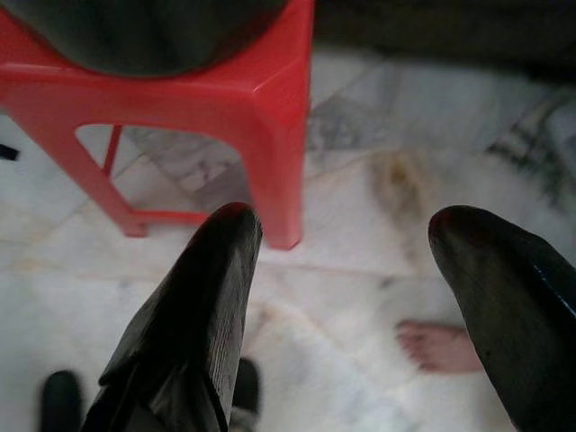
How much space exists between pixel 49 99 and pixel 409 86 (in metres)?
0.750

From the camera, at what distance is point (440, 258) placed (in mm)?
99

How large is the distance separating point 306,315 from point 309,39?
1.583 ft

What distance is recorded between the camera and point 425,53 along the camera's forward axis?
30.98 inches

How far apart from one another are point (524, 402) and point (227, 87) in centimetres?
23.0

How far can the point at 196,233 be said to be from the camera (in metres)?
0.081

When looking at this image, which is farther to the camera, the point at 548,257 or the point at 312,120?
the point at 312,120

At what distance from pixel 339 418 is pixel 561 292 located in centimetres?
64.2

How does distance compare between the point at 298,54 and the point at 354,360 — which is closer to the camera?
the point at 298,54

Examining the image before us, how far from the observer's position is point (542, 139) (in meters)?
0.828

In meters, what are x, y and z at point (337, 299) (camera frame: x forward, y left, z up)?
(0.657, -0.091, -0.152)

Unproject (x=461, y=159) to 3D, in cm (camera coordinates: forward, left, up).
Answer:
(79.6, -38.1, 12.0)

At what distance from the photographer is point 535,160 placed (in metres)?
0.822

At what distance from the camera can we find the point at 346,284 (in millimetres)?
664

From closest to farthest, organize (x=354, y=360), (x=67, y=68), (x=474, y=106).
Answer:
(x=67, y=68) → (x=354, y=360) → (x=474, y=106)

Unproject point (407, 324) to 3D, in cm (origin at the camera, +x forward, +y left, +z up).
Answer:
(65.1, -21.4, -19.6)

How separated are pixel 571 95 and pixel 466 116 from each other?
0.862 ft

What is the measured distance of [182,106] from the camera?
25.7cm

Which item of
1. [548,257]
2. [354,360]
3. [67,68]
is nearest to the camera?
[548,257]

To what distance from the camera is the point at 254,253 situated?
0.097m

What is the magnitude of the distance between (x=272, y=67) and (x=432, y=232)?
192 mm

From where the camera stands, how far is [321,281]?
0.663 m
